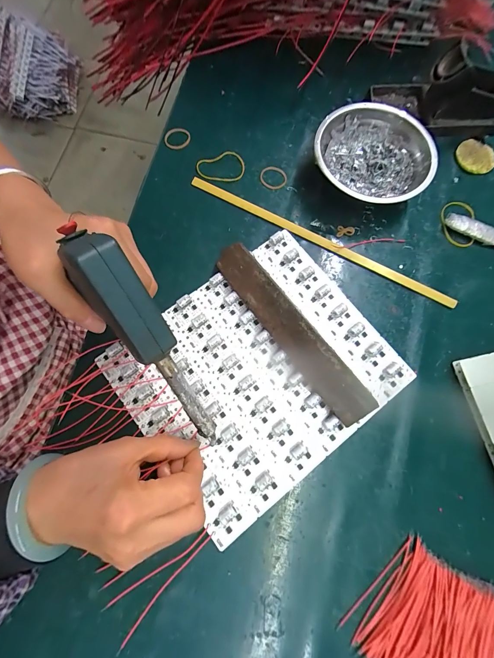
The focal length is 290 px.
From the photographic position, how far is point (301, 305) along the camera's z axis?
0.983 ft

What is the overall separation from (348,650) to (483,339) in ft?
0.989

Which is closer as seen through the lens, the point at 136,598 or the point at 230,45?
the point at 136,598

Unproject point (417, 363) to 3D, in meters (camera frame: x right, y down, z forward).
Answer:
(0.170, 0.035, 0.288)

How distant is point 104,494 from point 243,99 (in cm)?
45.8

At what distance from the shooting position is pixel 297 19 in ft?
1.240

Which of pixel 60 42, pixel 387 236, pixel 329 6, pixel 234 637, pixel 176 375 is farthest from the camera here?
pixel 60 42

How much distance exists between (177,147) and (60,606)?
0.463 metres

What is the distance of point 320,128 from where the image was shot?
12.12 inches

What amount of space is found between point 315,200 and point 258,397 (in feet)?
0.760

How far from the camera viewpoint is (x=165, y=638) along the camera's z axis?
0.751 feet

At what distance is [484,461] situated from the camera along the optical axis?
10.49 inches

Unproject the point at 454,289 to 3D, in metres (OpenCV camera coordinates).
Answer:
(0.224, -0.043, 0.310)

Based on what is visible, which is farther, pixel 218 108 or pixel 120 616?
pixel 218 108

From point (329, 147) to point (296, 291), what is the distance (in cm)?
17.6

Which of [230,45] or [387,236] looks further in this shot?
[230,45]

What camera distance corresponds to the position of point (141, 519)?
177 mm

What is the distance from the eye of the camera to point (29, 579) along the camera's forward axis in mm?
211

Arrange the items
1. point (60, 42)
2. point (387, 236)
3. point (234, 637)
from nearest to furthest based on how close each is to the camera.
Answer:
point (234, 637) → point (387, 236) → point (60, 42)

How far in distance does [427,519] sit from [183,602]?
0.720 ft

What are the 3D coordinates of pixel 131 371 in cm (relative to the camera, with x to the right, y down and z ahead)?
(-10.8, 4.0, 26.9)

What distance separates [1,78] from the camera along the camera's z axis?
1128mm

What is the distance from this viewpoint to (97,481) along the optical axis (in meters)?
0.187
